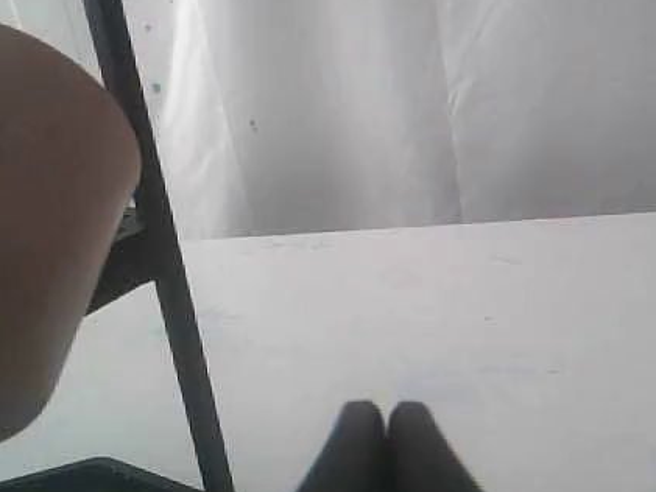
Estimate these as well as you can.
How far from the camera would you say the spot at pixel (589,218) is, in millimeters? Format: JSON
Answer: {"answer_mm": 799}
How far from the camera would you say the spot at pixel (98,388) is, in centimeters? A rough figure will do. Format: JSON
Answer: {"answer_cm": 56}
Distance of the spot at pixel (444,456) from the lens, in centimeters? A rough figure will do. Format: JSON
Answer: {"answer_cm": 10}
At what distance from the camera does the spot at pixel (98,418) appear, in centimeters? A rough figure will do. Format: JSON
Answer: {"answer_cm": 53}
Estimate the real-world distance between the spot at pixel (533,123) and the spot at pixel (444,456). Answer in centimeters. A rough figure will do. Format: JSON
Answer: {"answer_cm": 73}
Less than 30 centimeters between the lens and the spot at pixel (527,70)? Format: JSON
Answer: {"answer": false}
